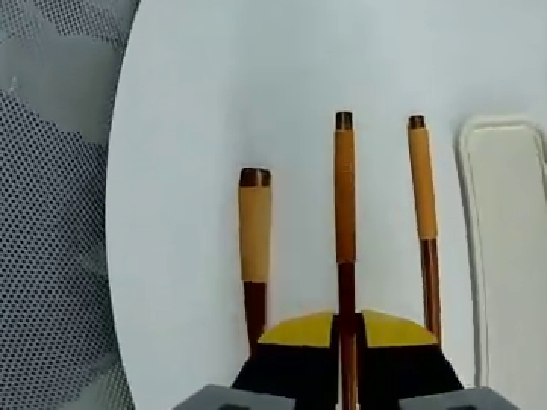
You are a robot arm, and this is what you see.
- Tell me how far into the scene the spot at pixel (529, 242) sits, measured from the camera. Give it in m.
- 0.12 metres
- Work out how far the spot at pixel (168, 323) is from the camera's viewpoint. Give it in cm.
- 17 centimetres
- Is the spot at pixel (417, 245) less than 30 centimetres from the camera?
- yes
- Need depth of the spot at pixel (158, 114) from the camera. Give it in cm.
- 18 centimetres
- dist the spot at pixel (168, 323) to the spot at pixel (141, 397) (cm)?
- 6 centimetres
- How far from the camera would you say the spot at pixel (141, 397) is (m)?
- 0.17 metres
